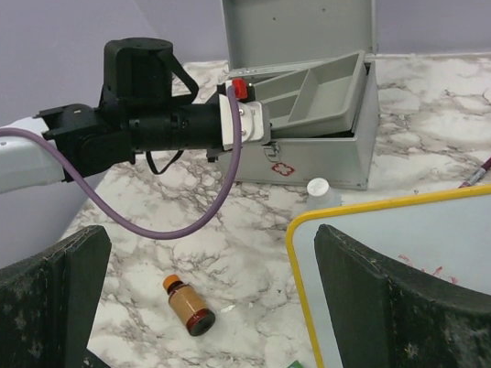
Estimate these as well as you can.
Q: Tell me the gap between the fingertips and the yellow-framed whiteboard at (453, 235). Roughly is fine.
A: Around 21 cm
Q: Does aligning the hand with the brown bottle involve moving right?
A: No
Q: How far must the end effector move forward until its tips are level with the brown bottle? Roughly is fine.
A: Around 13 cm
